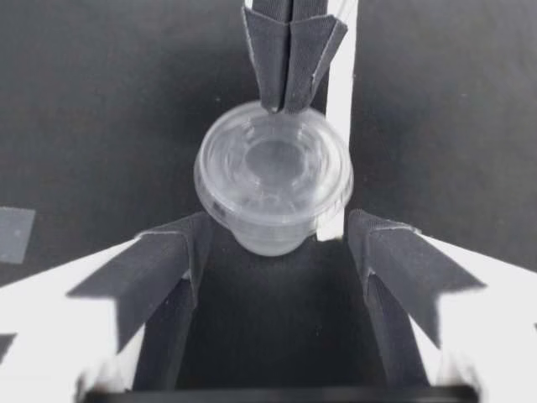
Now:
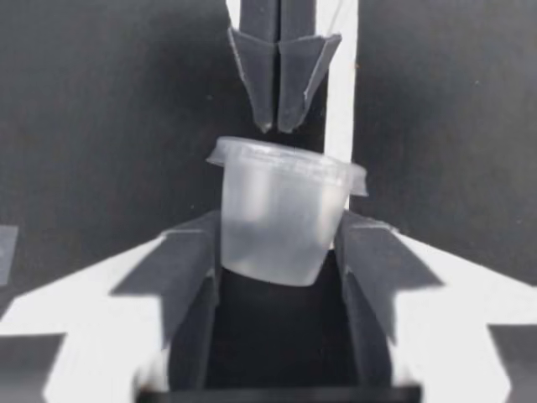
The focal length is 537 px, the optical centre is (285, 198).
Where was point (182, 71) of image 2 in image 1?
[193, 76]
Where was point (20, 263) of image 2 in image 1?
[34, 245]
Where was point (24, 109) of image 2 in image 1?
[44, 104]
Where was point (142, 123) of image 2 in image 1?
[154, 121]
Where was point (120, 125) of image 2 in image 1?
[133, 122]
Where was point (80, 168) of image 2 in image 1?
[95, 160]
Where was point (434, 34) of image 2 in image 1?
[425, 52]
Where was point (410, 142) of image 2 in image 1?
[402, 147]
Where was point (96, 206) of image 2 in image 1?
[109, 195]
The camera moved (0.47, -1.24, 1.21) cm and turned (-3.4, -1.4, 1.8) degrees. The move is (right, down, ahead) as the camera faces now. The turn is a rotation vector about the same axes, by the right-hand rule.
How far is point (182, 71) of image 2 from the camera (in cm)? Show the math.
In image 1: (193, 76)
Lens distortion: small
Without the rotation = (193, 76) rotated by (3.4, 1.4, -1.8) degrees = (201, 45)
Parallax in y = 45 - 71 = -26 px
Pixels from centre = 45 - 198 = -153 px
Depth = (focal length * move down - pixels from centre * move ahead) / parallax = (537 * (-1.24) - (-153) * 1.21) / (-26) = (-665.88 - (-185.13)) / (-26) = -480.75 / (-26) = 18.5 cm
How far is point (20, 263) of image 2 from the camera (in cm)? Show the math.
In image 1: (34, 245)
Lens distortion: small
Without the rotation = (34, 245) rotated by (3.4, 1.4, -1.8) degrees = (52, 220)
Parallax in y = 220 - 263 = -43 px
Pixels from centre = 220 - 198 = 22 px
Depth = (focal length * move down - pixels from centre * move ahead) / parallax = (537 * (-1.24) - 22 * 1.21) / (-43) = (-665.88 - 26.62) / (-43) = -692.5 / (-43) = 16.1 cm
